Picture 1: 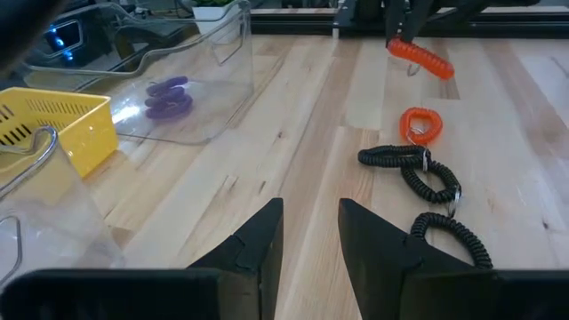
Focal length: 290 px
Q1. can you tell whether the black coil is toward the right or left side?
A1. right

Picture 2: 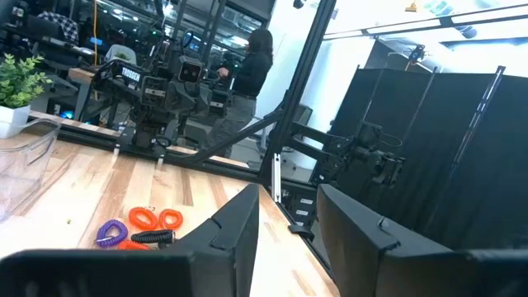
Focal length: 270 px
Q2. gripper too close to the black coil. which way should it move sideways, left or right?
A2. right

